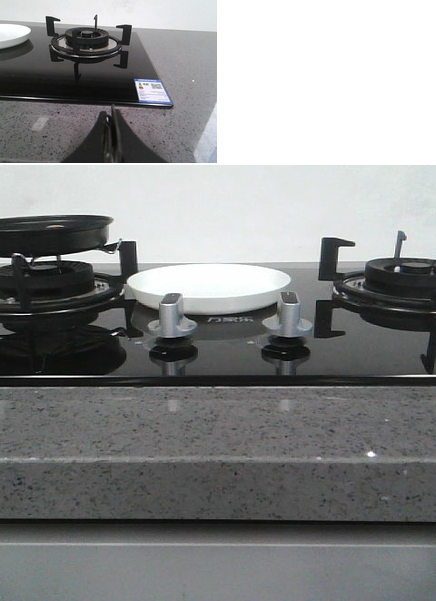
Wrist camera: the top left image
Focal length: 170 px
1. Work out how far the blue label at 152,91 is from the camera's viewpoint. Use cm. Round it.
roughly 26 cm
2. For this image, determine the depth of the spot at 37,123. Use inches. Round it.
roughly 8 in
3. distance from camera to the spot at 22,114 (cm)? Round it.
roughly 21 cm
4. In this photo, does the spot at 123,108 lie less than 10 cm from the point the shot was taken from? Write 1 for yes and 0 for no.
0
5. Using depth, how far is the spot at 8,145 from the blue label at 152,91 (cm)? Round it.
roughly 19 cm
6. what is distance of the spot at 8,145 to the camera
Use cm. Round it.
roughly 17 cm
